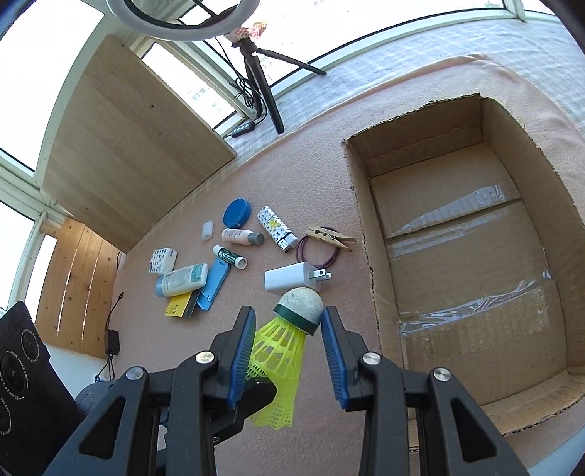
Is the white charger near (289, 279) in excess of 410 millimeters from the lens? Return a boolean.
False
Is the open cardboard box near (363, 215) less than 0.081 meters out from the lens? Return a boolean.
False
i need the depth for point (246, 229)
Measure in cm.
Approximately 34.4 centimeters.
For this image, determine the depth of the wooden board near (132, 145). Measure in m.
Approximately 0.411 meters.
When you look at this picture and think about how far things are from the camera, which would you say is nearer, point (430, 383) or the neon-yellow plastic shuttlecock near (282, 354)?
Point (430, 383).
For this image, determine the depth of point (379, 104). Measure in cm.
Approximately 30.1 centimeters.
